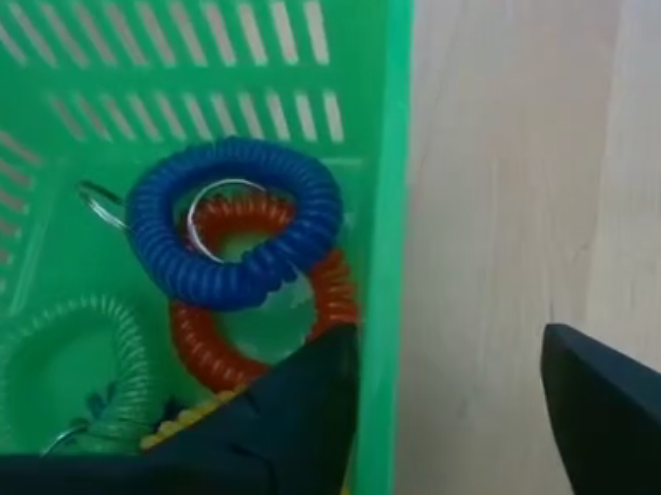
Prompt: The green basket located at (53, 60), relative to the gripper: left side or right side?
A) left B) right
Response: A

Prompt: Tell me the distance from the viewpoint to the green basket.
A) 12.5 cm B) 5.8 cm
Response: A

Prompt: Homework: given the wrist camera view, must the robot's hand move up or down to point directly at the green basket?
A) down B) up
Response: B

